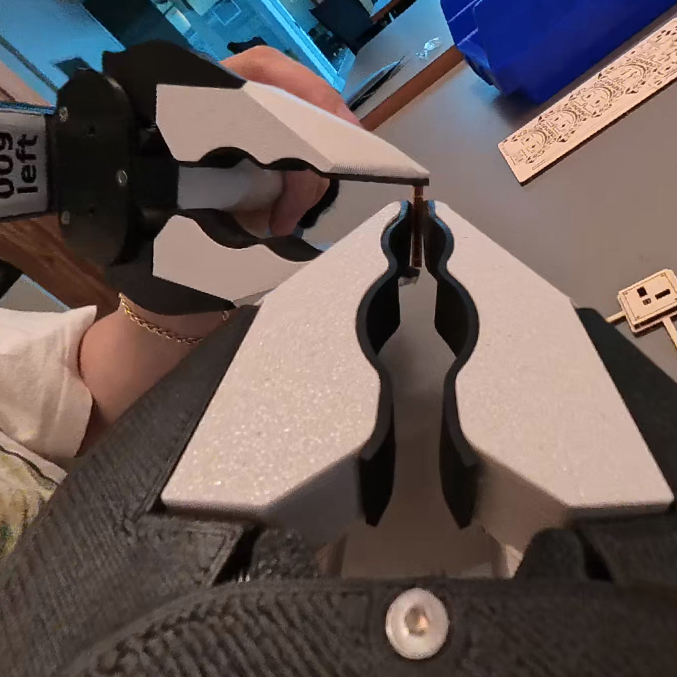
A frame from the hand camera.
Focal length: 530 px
Give the depth of the spot at [602, 420] relative to the camera.
72mm
Work out how far the spot at [474, 51] is from the camera's viewpoint.
484mm
Estimate, in the real 3D scene, the distance from the spot at [362, 103] to the spot at [179, 251].
805mm
Is the gap between the camera and the spot at [362, 103] smaller than 2000mm? Write 1 for yes and 0 for no.
1
i need the depth for the spot at [469, 145]
471mm
the spot at [179, 251] further than 80mm from cam
Write 1 for yes and 0 for no.
1
What's the distance to the spot at [398, 430] from the camera position?
279mm
Give me the range from the camera to the spot at [60, 163].
222mm
